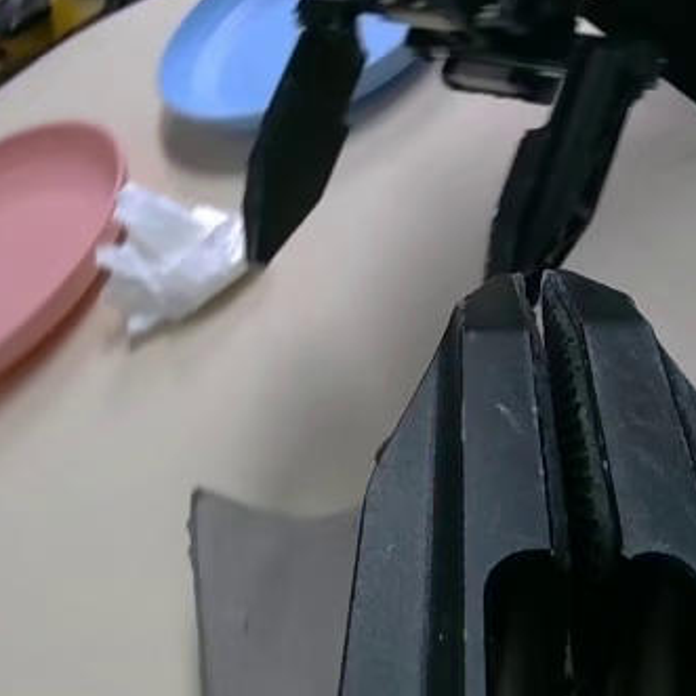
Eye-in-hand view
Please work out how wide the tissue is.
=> I'd estimate 60 mm.
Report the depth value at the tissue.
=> Its depth is about 354 mm.
